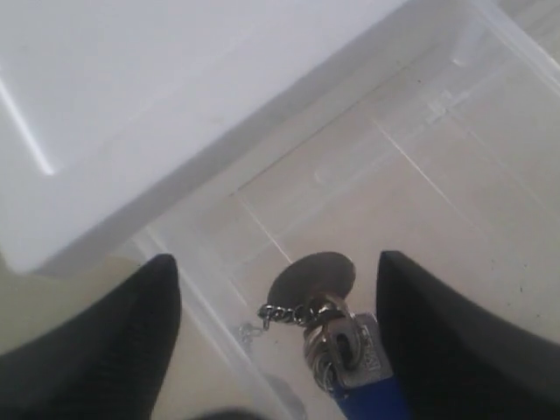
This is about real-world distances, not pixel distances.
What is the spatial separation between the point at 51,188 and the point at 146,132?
3.0cm

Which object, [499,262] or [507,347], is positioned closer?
[507,347]

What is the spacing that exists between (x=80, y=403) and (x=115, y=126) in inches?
3.28

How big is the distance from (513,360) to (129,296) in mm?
72

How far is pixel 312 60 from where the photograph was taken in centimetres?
12.2

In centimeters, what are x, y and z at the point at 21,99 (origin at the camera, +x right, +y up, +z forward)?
(-8.0, 2.8, 13.5)

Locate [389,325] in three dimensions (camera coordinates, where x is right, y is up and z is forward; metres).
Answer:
(0.027, -0.033, 0.105)

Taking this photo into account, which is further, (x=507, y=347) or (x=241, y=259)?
(x=241, y=259)

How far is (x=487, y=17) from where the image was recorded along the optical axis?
265mm

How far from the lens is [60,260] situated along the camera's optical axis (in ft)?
0.399

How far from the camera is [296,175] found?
0.282m

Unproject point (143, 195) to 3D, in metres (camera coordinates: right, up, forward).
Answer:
(-0.037, -0.001, 0.119)

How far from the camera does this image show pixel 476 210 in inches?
10.99

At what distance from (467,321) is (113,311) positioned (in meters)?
0.068

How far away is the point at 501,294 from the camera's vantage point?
26.6 cm

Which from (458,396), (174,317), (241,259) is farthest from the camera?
(241,259)

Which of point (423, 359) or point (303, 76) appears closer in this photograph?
point (423, 359)

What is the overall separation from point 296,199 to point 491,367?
0.712 ft

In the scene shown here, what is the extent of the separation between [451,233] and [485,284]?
3.6cm

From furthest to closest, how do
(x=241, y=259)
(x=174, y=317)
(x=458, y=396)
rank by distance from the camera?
(x=241, y=259) → (x=174, y=317) → (x=458, y=396)

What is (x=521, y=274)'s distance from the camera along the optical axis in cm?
26.8

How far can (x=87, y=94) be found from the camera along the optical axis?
5.29 inches

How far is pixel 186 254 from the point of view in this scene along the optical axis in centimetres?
24.2
